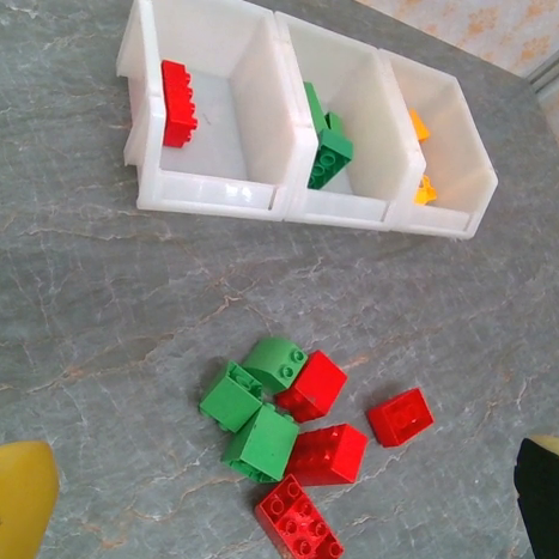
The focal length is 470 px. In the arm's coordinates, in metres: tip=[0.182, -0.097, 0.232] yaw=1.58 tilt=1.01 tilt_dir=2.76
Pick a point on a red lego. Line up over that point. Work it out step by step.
Red lego: pixel (289, 517)
Spot straight below the gripper: (85, 496)
Offset right in the picture ≈ 0.125 m
Offset up in the picture ≈ -0.010 m
Picture right, in the arm's axes = (cos(yaw), sin(yaw)) = (cos(1.58), sin(1.58)) = (-0.009, 1.000)
Picture up, in the arm's axes = (-sin(yaw), cos(yaw)) = (-1.000, -0.009)
Move = offset right × picture right + offset up × picture up = 0.125 × (-0.009, 1.000) + (-0.010) × (-1.000, -0.009) = (0.009, 0.125) m
New position = tip + move = (0.182, -0.097) + (0.009, 0.125) = (0.191, 0.028) m
Length of the move = √(0.009² + 0.125²) = 0.125 m
Lined up before the move (within 0.02 m)? 0.125 ≥ 0.02, so no
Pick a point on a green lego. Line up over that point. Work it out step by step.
Green lego: pixel (256, 454)
Spot straight below the gripper: (85, 496)
Offset right in the picture ≈ 0.094 m
Offset up in the picture ≈ 0.026 m
Picture right, in the arm's axes = (cos(yaw), sin(yaw)) = (cos(1.58), sin(1.58)) = (-0.009, 1.000)
Picture up, in the arm's axes = (-sin(yaw), cos(yaw)) = (-1.000, -0.009)
Move = offset right × picture right + offset up × picture up = 0.094 × (-0.009, 1.000) + 0.026 × (-1.000, -0.009) = (-0.027, 0.094) m
New position = tip + move = (0.182, -0.097) + (-0.027, 0.094) = (0.155, -0.003) m
Length of the move = √((-0.027)² + 0.094²) = 0.098 m
Lined up before the move (within 0.02 m)? 0.098 ≥ 0.02, so no
